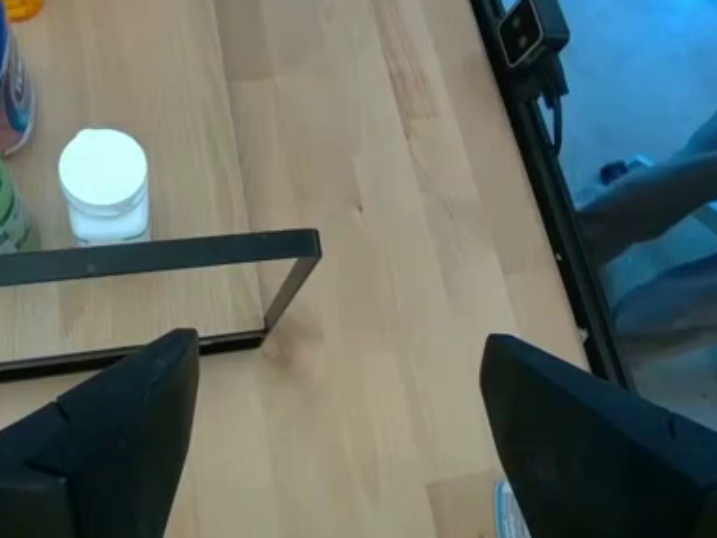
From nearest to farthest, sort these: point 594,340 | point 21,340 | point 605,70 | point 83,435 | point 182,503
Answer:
point 83,435 < point 21,340 < point 182,503 < point 594,340 < point 605,70

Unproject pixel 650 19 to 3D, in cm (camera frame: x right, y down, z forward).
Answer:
(85.3, -73.5, 186.7)

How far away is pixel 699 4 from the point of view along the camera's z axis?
6.404 feet

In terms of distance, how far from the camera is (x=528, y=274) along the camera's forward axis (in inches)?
18.47

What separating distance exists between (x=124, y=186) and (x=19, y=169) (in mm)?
120

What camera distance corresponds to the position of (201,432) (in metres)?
0.361

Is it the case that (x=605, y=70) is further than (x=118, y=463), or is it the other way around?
(x=605, y=70)

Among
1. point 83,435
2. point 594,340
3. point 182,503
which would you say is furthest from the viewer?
point 594,340

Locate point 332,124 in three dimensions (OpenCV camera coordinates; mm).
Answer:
(-21, -110, 461)

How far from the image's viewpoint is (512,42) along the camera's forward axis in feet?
1.664

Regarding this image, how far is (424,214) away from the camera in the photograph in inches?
18.04

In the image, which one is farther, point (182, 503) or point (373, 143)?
point (373, 143)

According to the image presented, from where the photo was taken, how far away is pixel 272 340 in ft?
1.288

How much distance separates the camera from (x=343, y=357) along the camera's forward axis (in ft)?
1.324

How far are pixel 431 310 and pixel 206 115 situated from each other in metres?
0.203

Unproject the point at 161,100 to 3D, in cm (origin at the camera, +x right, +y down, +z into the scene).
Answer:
(-12.8, -10.9, 37.8)

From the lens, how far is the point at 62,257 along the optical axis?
0.642ft

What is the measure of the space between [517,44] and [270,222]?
0.833ft

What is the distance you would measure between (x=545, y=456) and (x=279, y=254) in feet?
0.483

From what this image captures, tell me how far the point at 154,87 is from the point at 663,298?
1048 mm

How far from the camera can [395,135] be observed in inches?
18.68

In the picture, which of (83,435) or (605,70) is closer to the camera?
(83,435)

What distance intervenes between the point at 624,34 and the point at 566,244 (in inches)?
62.97
